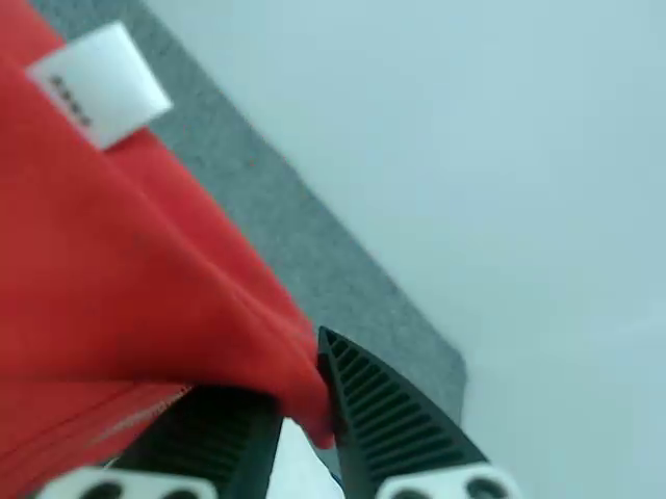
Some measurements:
What distance separates the point at (645, 27) from the camera? Measure in mm. Roughly is fine. Answer in a sentence.
That's 407 millimeters.

What distance separates the point at (284, 32) from the camera? Measure in mm. Roughly is fine. Answer in a sentence.
That's 478 millimeters.

What distance separates the point at (462, 330) from the camera? Measure in mm. Roughly is fine. Answer in a sentence.
That's 724 millimeters.

